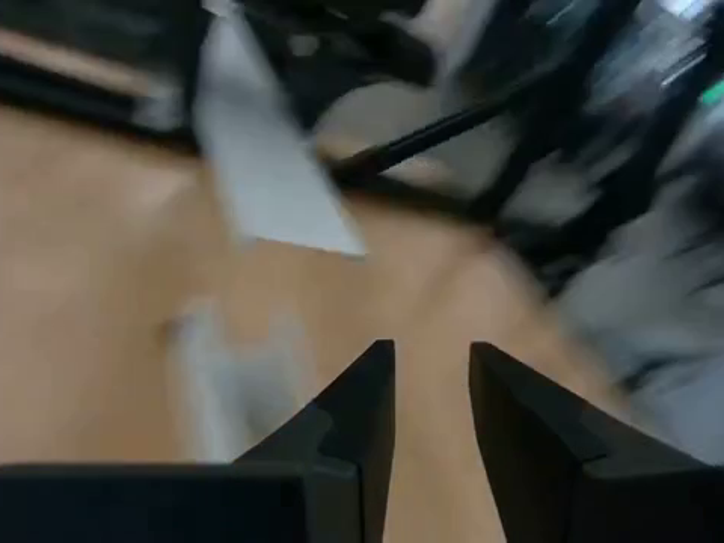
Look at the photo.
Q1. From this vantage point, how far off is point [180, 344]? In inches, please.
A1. 12.2 inches

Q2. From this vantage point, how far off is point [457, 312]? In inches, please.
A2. 19.3 inches

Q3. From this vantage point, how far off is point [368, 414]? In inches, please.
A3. 2.8 inches

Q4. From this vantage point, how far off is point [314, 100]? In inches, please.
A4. 10.8 inches

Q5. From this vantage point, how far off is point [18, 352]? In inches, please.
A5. 10.3 inches

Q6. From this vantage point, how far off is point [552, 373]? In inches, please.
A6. 18.7 inches

